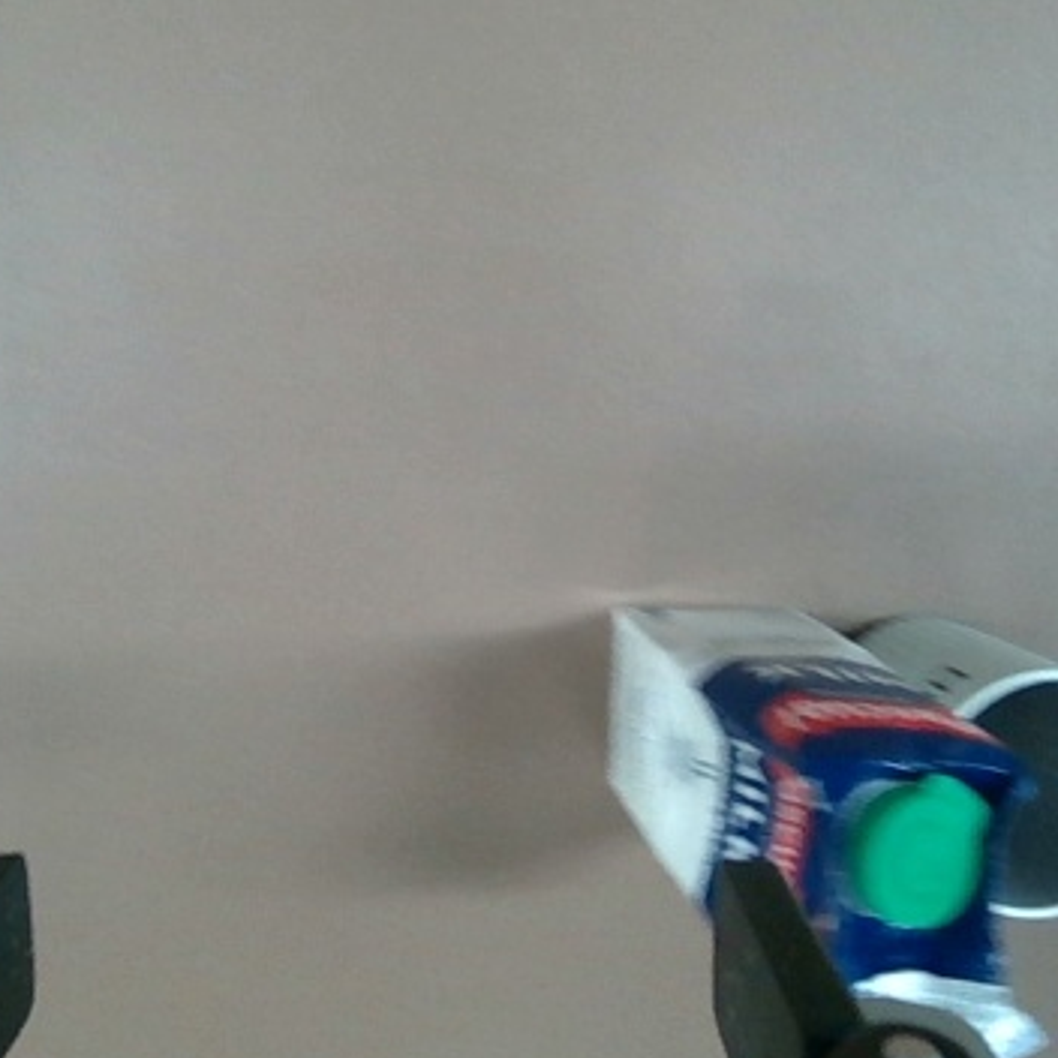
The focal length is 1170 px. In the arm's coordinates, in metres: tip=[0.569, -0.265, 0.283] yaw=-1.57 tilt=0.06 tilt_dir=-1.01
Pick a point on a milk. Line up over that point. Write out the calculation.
Milk: at (822, 795)
Where the gripper would land: (384, 606)
Gap right in the image ≈ 0.102 m
Gap up in the image ≈ -0.017 m
Image right, in the arm's axes = (cos(yaw), sin(yaw)) = (cos(-1.57), sin(-1.57)) = (0.001, -1.000)
Image up, in the arm's axes = (-sin(yaw), cos(yaw)) = (1.000, 0.001)
Move = gap right × image right + gap up × image up = 0.102 × (0.001, -1.000) + (-0.017) × (1.000, 0.001) = (-0.017, -0.102) m
Target = tip + move = (0.569, -0.265) + (-0.017, -0.102) = (0.552, -0.367) m
Length of the move = √((-0.017)² + (-0.102)²) = 0.103 m
Lined up to begin with (within 0.02 m)? 0.103 ≥ 0.02, so no
